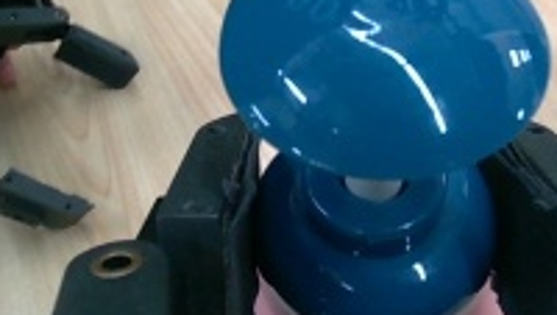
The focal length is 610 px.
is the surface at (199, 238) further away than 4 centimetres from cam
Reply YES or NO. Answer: YES.
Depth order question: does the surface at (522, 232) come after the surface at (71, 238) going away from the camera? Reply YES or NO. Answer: NO.
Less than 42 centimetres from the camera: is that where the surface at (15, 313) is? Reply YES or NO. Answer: YES.
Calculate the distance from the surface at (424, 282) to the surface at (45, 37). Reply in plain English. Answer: The actual distance between the surface at (424, 282) and the surface at (45, 37) is close to 28.4 centimetres.
